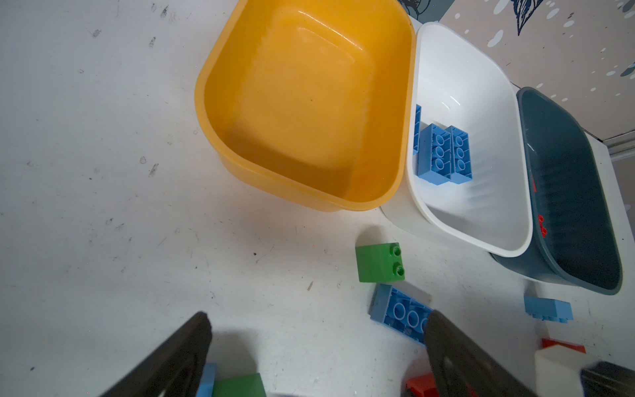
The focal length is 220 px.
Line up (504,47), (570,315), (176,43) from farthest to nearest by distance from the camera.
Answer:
(504,47) > (570,315) > (176,43)

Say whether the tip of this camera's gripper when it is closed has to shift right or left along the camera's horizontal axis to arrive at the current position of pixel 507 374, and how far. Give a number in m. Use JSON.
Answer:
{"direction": "right", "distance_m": 0.055}

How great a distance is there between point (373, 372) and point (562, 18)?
1.931 ft

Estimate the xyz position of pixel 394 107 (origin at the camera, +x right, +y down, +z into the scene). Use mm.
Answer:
(78, -80, 223)

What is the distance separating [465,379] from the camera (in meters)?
0.070

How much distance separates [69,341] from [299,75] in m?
0.273

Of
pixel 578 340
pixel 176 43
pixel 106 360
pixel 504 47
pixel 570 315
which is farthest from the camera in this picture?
pixel 504 47

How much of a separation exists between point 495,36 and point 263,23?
0.440 metres

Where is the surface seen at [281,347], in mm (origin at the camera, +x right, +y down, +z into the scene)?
(-28, 116, 179)

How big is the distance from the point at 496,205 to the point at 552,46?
15.02 inches

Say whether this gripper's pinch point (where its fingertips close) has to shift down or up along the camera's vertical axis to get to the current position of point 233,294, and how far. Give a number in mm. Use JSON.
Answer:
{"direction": "down", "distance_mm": 24}

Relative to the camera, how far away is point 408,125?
0.201 meters

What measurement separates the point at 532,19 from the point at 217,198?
57.3 cm

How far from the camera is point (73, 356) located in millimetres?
138

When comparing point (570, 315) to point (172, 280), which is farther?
point (570, 315)

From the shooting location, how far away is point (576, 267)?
0.303 metres

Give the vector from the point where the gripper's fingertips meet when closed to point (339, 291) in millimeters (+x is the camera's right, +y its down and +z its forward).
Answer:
(23, 35, 114)

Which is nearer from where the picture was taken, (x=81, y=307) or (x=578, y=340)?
(x=81, y=307)

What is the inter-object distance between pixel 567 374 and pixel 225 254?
226 millimetres

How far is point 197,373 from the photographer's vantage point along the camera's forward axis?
85 millimetres

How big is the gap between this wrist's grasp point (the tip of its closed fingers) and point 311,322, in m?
0.111

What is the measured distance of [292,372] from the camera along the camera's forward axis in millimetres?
177

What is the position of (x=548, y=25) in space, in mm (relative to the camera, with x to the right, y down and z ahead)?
(405, -273, 388)

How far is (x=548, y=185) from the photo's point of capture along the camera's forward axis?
0.361 m

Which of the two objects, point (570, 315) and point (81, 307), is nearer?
point (81, 307)

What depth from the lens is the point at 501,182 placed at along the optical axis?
26.8cm

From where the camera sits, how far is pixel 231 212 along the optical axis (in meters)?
0.192
